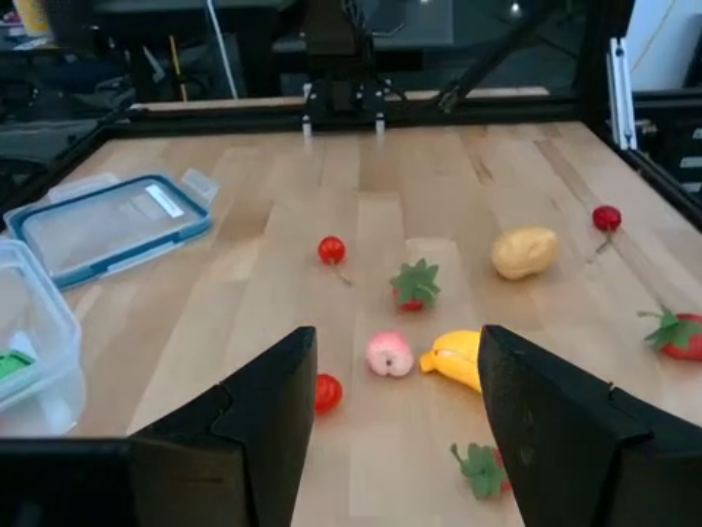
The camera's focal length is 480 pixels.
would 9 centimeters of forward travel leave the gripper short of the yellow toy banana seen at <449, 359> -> yes
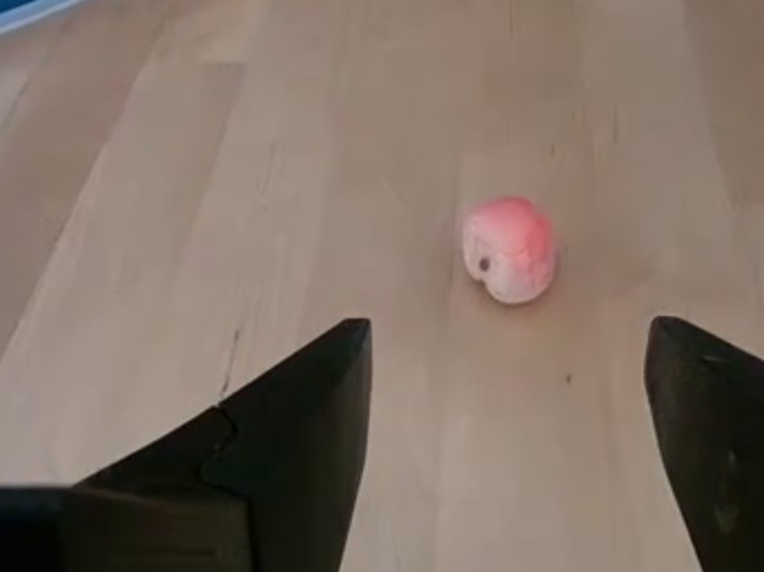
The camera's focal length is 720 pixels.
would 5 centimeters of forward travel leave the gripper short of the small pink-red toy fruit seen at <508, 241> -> yes
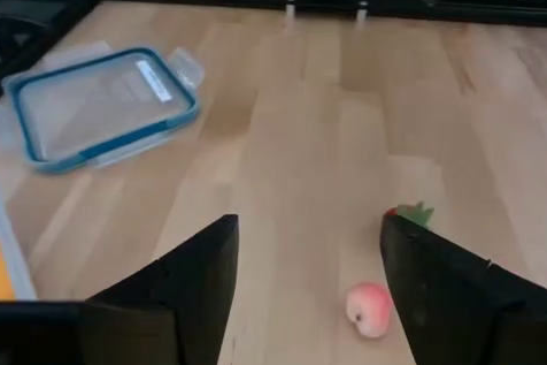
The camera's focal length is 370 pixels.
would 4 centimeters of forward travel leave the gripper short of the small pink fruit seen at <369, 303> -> yes
